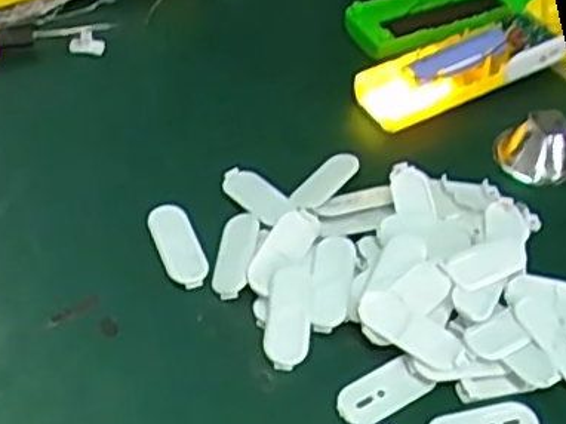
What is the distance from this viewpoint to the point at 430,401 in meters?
0.360

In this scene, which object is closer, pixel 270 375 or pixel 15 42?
pixel 270 375

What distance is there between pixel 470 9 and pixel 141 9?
0.721ft

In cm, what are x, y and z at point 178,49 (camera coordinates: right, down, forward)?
(-6.8, -10.6, 54.2)

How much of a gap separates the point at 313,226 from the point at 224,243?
0.044 metres

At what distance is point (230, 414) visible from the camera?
348 mm

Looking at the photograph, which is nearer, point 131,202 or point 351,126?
point 131,202

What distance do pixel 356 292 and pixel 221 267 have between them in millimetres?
65

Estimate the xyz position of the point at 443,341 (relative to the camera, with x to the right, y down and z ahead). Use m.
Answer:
(0.071, 0.057, 0.373)

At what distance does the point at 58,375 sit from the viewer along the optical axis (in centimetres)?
35.1

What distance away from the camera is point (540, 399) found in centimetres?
36.5

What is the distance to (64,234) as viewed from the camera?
40.2 centimetres

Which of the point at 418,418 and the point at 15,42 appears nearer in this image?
the point at 418,418

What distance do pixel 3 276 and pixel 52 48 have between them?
0.177 meters

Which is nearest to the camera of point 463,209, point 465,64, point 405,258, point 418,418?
point 418,418

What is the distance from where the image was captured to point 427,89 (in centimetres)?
48.2

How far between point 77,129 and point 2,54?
0.256 feet

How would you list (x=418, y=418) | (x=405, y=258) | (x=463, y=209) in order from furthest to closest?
(x=463, y=209)
(x=405, y=258)
(x=418, y=418)

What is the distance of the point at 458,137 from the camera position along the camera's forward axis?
1.627 feet

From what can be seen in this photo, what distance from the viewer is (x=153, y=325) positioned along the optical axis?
37.5 cm

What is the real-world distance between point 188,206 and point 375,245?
9.6 centimetres

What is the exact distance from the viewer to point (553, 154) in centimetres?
46.3

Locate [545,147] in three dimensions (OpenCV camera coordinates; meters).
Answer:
(0.143, -0.035, 0.463)
